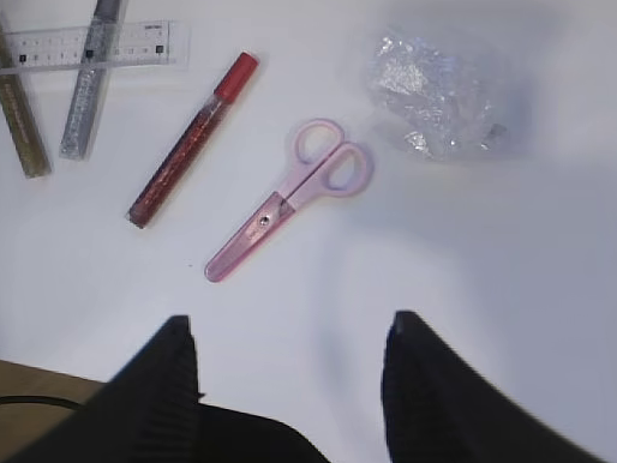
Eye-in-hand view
[request] From where this photo was taken, how far away is the pink scissors seen at (287, 196)? No need to be exact. Use a full sentence.
[reply] The pink scissors seen at (287, 196) are at a depth of 36cm.
[request] Okay, pixel (447, 436) versus pixel (129, 238): which one's closer to the camera? Use a full sentence.
[reply] Of pixel (447, 436) and pixel (129, 238), the lower depth value goes to pixel (447, 436).
[request] Tell me the distance from the camera to pixel (213, 186). No need to be exact. Use a full sentence.
[reply] Measured from the camera, pixel (213, 186) is 37cm away.
[request] Please tell me the depth of pixel (132, 160) as seen from the camera. No need to be exact. Use a full sentence.
[reply] The z-distance from the camera to pixel (132, 160) is 39cm.
[request] Please compute the straight-line distance between pixel (213, 186) and the pink scissors seen at (287, 196). No need to be exact. Use a full sentence.
[reply] Measured point to point, pixel (213, 186) and the pink scissors seen at (287, 196) are 5cm apart.
[request] what is distance of pixel (71, 334) to the camera
No need to be exact. Use a full sentence.
[reply] The depth of pixel (71, 334) is 39cm.
[request] Pixel (233, 62): less than 20cm from camera?
[reply] No.
[request] Not the pixel distance, the real one: how far is pixel (129, 238) from pixel (132, 160)? No need to be exact. Use a full sentence.
[reply] The distance separating pixel (129, 238) and pixel (132, 160) is roughly 5cm.
